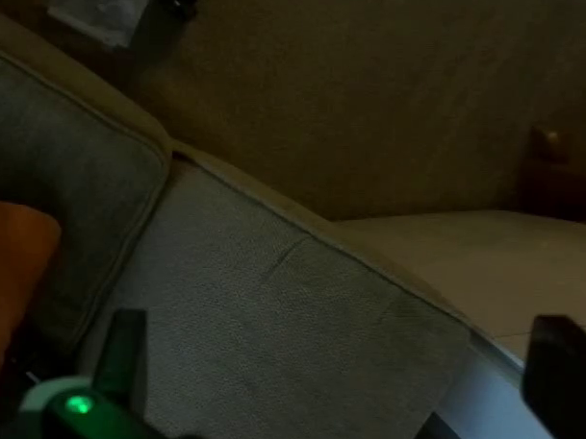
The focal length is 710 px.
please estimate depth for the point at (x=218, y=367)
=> 65.7 centimetres
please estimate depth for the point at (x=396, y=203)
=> 139.8 centimetres
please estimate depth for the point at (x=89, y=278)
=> 79.2 centimetres
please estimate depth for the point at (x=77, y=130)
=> 74.4 centimetres
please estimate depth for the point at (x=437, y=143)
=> 140.7 centimetres
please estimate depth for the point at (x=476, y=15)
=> 138.6 centimetres
